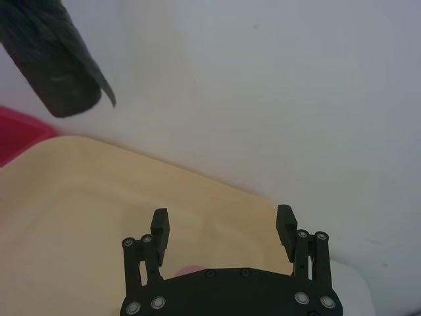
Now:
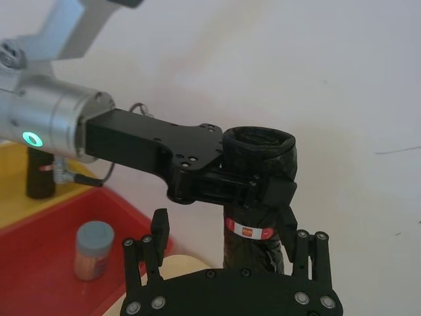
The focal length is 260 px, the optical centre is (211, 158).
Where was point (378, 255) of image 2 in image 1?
[251, 56]
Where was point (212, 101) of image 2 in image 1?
out of view
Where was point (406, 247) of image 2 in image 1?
[272, 34]
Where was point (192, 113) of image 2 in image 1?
out of view
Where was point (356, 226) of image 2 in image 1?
[221, 30]
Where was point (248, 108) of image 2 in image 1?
out of view
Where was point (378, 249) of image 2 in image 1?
[249, 50]
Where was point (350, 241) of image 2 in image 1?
[222, 52]
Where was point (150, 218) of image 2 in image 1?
[33, 113]
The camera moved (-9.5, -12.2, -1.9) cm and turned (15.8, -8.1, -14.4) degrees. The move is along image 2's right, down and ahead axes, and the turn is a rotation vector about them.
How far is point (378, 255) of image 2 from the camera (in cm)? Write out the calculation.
Match in image 1: (251, 56)
Lens distortion: small
Without the rotation = (251, 56) rotated by (-15.8, 8.1, 14.4) degrees = (301, 147)
Shift in y = 147 − 255 = -108 px
Pixels from centre = 147 − 158 = -11 px
Depth = (focal length × move down − pixels from centre × move ahead) / shift = (260 × (-12.2) − (-11) × (-1.9)) / (-108) = (-3172 − 20.9) / (-108) = -3192.9 / (-108) = 29.6 cm
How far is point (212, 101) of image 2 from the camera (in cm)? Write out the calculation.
Match in image 1: out of view, so can't triangulate
Estimated depth ≈ 33.9 cm
